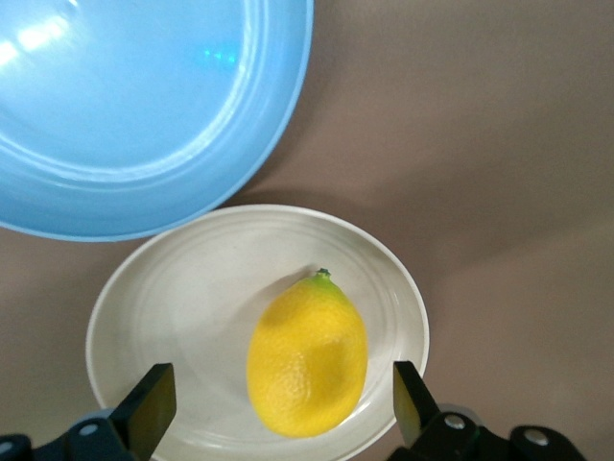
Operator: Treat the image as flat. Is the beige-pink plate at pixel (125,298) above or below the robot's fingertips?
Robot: above
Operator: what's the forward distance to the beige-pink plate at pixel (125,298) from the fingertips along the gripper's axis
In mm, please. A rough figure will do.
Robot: 44
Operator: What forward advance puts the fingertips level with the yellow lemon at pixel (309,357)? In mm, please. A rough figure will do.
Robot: 22
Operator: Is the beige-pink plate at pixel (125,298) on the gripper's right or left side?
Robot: left
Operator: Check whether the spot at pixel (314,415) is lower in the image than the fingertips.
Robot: yes
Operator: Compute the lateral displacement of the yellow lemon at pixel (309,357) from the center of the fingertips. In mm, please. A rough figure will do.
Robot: right 11
